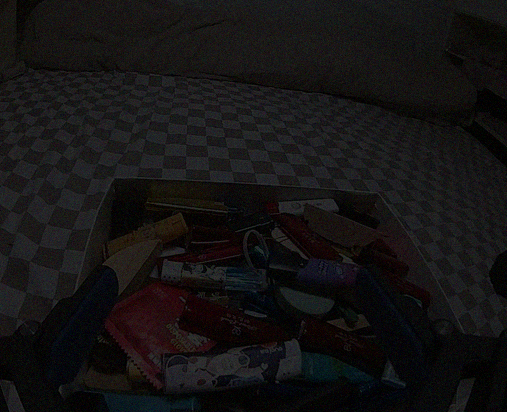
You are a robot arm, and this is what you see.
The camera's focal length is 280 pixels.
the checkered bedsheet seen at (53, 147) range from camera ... 16.2 inches
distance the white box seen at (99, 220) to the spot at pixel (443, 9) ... 69.9 inches
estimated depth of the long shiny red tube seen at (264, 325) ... 7.0 inches
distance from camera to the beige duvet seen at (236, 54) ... 32.3 inches
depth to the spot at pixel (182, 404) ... 4.9 inches
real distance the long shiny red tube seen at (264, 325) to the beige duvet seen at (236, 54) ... 33.7 inches
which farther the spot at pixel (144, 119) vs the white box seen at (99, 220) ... the spot at pixel (144, 119)
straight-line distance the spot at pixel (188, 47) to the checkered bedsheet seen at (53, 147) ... 22.3 inches
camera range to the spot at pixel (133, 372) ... 5.2 inches
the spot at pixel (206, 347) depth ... 6.3 inches
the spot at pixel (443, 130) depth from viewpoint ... 39.2 inches
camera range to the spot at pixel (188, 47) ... 30.7 inches
